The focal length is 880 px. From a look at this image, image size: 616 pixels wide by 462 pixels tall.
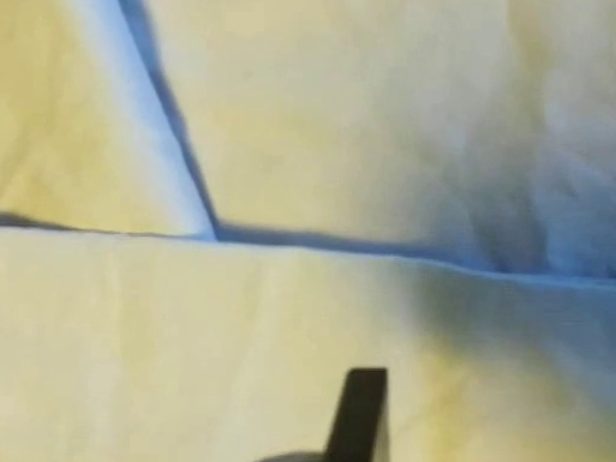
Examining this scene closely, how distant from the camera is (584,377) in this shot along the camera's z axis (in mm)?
189

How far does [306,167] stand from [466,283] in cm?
4.7

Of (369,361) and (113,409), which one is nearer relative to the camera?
(369,361)

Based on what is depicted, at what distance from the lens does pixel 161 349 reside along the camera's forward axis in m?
0.227

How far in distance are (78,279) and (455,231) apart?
9.8 cm

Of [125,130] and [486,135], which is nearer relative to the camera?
[486,135]

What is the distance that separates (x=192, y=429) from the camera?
8.92 inches

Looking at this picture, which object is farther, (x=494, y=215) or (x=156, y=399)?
(x=156, y=399)

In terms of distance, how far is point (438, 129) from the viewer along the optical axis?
7.79 inches

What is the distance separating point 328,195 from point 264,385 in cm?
5.0

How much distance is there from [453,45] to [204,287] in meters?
0.083

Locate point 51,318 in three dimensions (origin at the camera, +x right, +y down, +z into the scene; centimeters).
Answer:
(-6.5, 2.3, 23.9)

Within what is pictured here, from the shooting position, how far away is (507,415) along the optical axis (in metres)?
0.197

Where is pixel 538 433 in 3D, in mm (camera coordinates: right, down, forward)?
(53, 46, 194)

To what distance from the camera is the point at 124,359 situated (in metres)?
0.231

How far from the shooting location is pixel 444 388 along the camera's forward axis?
202 mm

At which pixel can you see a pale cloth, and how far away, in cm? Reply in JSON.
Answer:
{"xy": [185, 358], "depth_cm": 22.4}

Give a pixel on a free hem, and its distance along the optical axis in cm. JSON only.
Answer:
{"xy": [341, 252], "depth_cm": 21.1}

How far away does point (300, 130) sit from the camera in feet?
0.695
